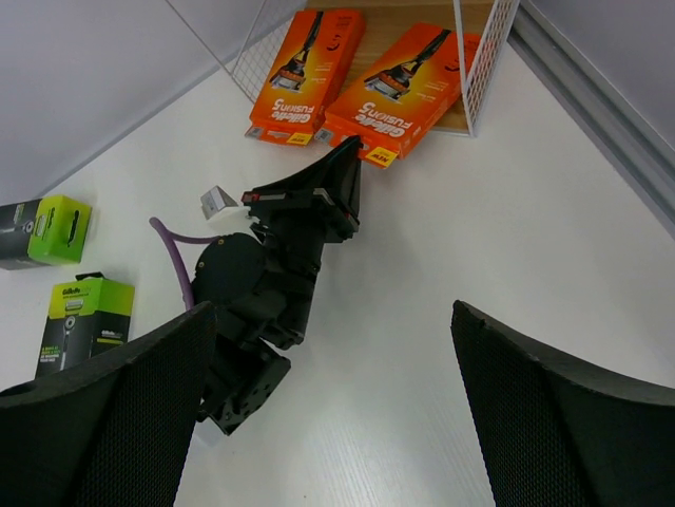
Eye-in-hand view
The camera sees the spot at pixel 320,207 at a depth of 37 cm.
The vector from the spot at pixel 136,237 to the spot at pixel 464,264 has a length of 47 cm.
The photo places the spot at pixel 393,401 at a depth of 41 cm.
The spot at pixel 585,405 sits 7 cm from the camera.
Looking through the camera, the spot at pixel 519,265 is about 40 cm away.
